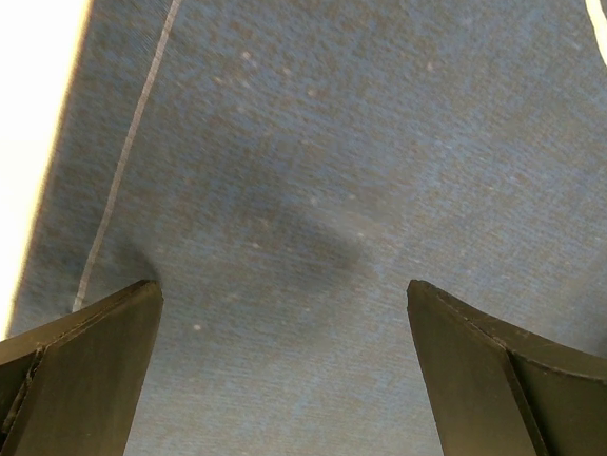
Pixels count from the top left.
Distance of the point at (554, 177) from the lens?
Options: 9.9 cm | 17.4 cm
17.4 cm
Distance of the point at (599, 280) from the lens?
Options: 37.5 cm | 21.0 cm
21.0 cm
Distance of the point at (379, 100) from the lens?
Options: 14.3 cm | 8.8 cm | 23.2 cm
14.3 cm
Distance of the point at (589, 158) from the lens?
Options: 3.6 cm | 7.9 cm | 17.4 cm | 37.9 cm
17.4 cm
